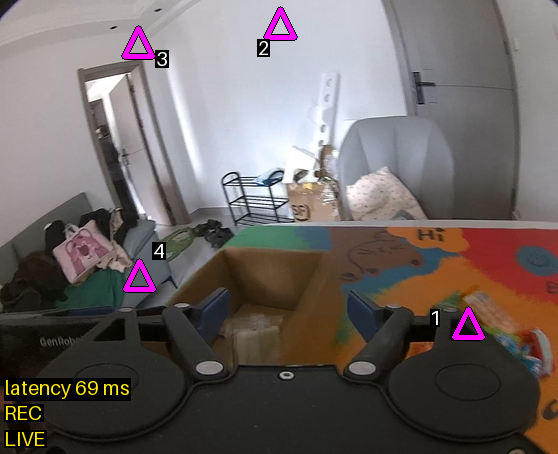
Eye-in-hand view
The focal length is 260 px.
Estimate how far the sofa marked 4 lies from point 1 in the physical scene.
roughly 1.76 m
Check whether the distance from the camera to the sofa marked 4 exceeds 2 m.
no
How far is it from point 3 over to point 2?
roughly 1.73 m
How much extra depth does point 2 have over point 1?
roughly 1.53 m
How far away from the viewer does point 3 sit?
roughly 1.99 m
